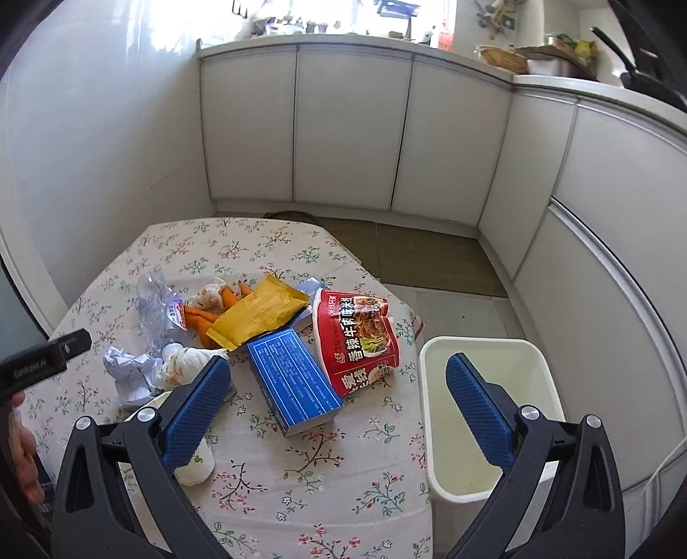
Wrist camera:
Would the robot find the red snack packet narrow enough for its fingers, which open to 6cm? Nope.
What horizontal direction, left or right, takes the white bin located at (461, 478) to the floral cloth located at (339, 489) in this picture? left
Taking the blue carton located at (301, 398) as the fixed target, in which direction, right or left, must the white bin located at (461, 478) travel within the frame? left
